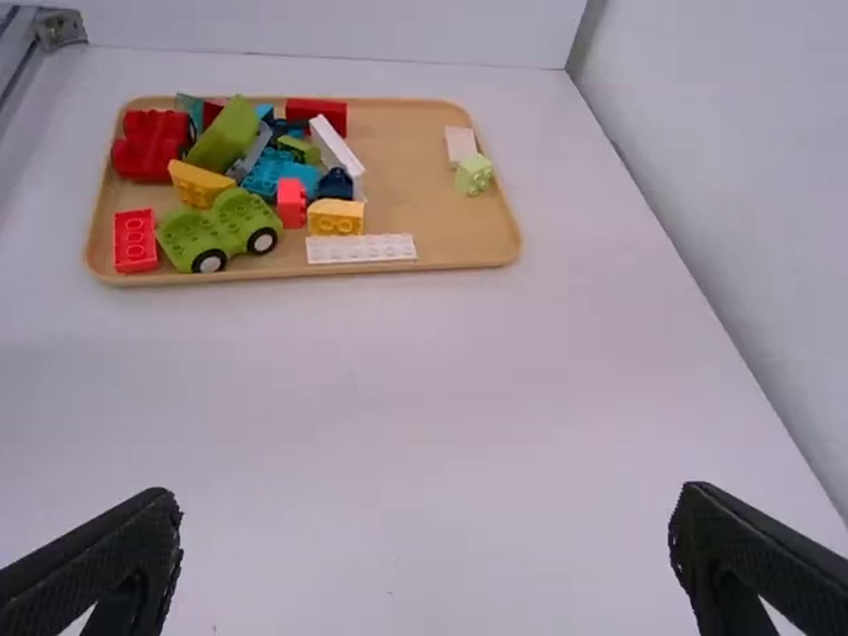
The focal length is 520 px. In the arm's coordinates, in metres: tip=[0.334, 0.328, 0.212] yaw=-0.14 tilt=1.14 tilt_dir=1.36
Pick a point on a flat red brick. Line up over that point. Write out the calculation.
Flat red brick: pixel (137, 239)
Where the gripper would land: below the image
Gap right in the image: about -0.212 m
Gap up in the image: about 0.294 m
Image right, in the arm's axes = (cos(yaw), sin(yaw)) = (cos(-0.14), sin(-0.14)) = (0.990, -0.140)
Image up, in the arm's axes = (-sin(yaw), cos(yaw)) = (0.140, 0.990)
Move = gap right * image right + gap up * image up = -0.212 * (0.990, -0.140) + 0.294 * (0.140, 0.990) = (-0.169, 0.321) m
Goal = tip + move = (0.334, 0.328) + (-0.169, 0.321) = (0.165, 0.649) m
Distance to move = sqrt((-0.169)^2 + 0.321^2) = 0.363 m
Lined up before moving (within 0.02 m)? 0.363 >= 0.02, so no
